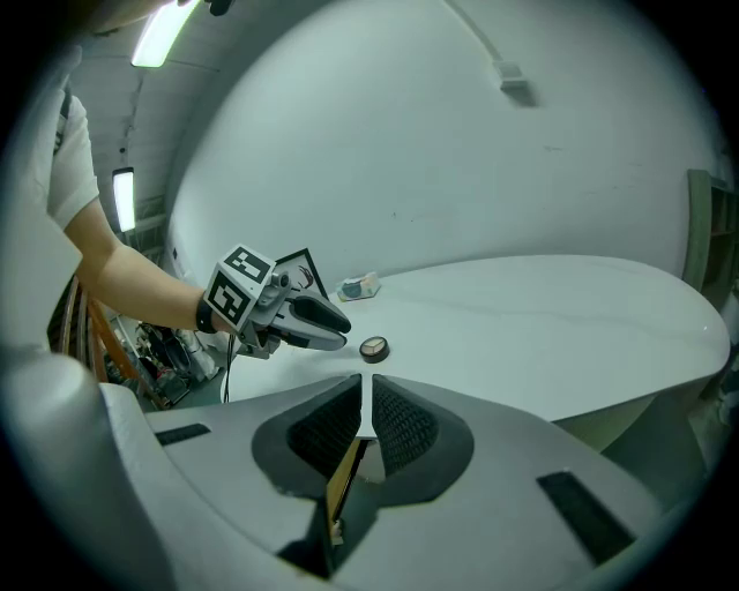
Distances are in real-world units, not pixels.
Q1. Give an estimate of the distance between the point at (523, 335) and the point at (261, 165). Tell me briefly.
A1. approx 116.4 centimeters

Q2. Give me the range from the camera to the point at (468, 148). Tell me briefly.
A2. 40.2 centimeters.

Q3. Distance, the point at (388, 322) to the point at (468, 148)? Tell me briefly.
A3. 57.6 centimeters or so.

Q4. Which is the closer of the two, the point at (523, 335) or the point at (261, 165)? Answer in a sentence.
A4. The point at (523, 335) is closer.

